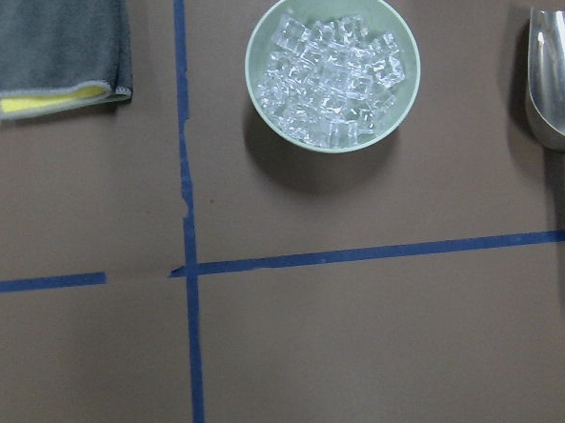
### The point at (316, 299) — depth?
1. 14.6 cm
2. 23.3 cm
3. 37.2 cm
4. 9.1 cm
3

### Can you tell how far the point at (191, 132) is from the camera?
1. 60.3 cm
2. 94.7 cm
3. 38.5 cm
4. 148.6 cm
3

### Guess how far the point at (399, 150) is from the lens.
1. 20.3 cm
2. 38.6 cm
2

